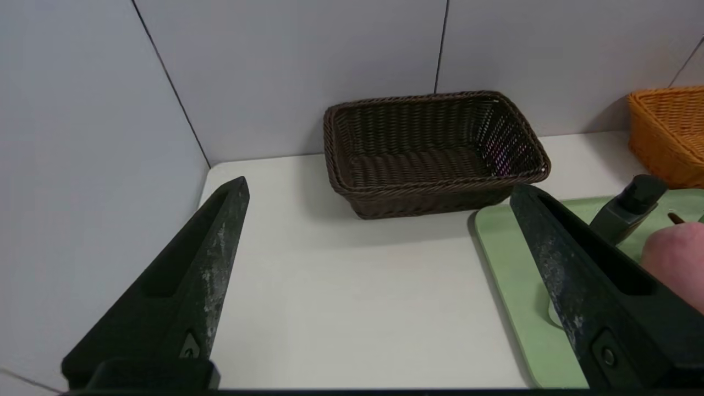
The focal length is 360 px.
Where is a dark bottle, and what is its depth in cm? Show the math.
Position in the image: (622, 215)
Opposite edges: (617, 195), (642, 220)
Span in pixels = sqrt((642 - 617)^2 + (220 - 195)^2) = 35 px
Real span ≈ 3.7 cm
Depth = focal length * real span / span in pixels = 360 * 3.7 / 35 = 38.1 cm
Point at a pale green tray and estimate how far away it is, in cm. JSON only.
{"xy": [551, 361], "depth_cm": 39.5}
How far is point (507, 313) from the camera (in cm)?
43.7
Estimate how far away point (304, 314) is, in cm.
45.1
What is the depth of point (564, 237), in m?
0.094
